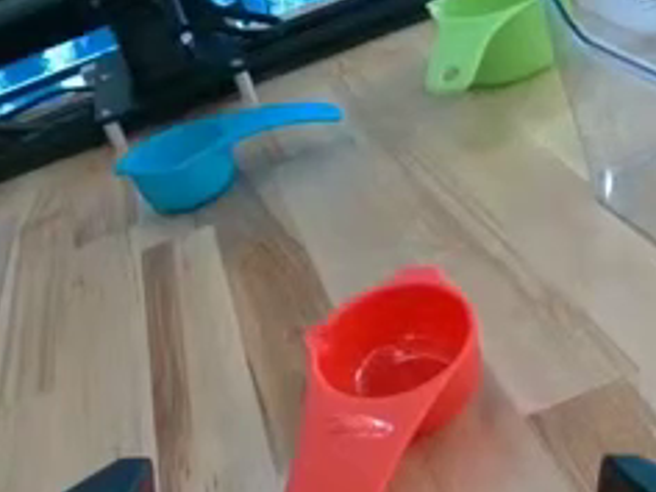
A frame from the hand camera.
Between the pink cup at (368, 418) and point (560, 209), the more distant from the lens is point (560, 209).
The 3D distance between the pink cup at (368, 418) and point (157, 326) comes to 7.0 inches.
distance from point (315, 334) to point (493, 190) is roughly 6.4 inches
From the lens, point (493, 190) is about 18.0 inches away.
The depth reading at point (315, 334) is 13.2 inches.
